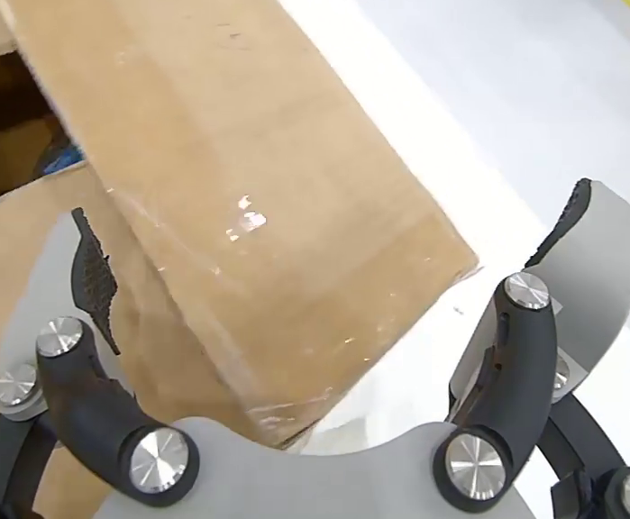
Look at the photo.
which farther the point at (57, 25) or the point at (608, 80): The point at (608, 80).
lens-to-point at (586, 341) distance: 76 mm.
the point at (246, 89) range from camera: 184 mm.
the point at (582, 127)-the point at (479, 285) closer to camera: The point at (479, 285).
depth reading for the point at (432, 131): 421 mm.
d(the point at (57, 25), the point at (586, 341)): 207 mm.
